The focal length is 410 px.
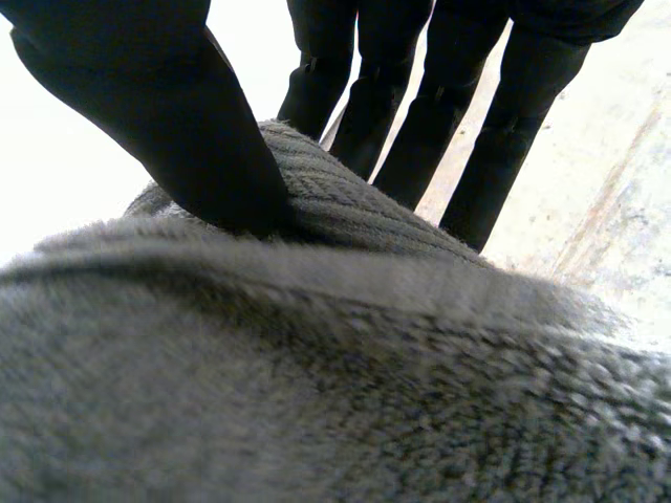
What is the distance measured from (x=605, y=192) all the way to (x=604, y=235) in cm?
6.9

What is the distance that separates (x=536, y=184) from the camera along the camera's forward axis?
2.159 ft

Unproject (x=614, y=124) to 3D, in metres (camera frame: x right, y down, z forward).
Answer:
(0.435, -0.191, 0.629)

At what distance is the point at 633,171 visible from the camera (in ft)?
1.942

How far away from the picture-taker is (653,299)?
52.6 centimetres

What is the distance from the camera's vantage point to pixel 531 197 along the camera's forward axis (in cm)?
65.6

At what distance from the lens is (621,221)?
0.577m

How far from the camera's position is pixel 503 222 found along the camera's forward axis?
26.14 inches

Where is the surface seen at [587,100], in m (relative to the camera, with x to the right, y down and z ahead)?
(0.416, -0.241, 0.665)

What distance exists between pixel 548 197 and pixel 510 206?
0.058 metres

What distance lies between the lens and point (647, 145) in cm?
59.5

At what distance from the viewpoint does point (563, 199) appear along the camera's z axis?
629 millimetres

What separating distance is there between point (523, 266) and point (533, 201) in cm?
10.9

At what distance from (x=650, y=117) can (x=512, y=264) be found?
294 millimetres

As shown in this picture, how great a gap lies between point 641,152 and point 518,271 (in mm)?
244

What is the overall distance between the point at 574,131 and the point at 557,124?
0.101ft

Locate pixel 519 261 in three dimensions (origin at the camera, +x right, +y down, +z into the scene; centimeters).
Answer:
(28.7, 2.1, 63.0)

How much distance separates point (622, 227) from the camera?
0.574 metres
